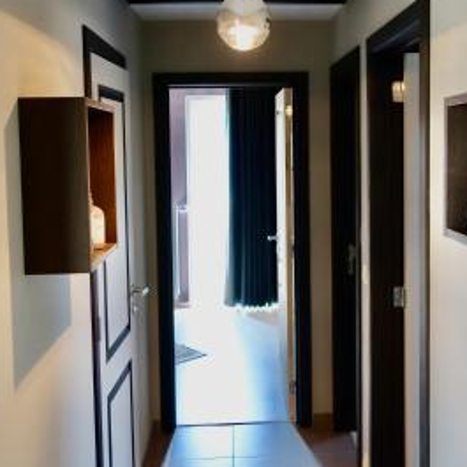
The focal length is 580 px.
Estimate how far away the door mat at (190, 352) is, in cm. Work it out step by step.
Opposite edges: (174, 354), (206, 355)
Physical size: about 25.2 cm
Size in pixels = sqrt((206 - 174)^2 + (355 - 354)^2) = 32 px
Distance = focal length * physical size / size in pixels = 580 * 25.2 / 32 = 456.8 cm
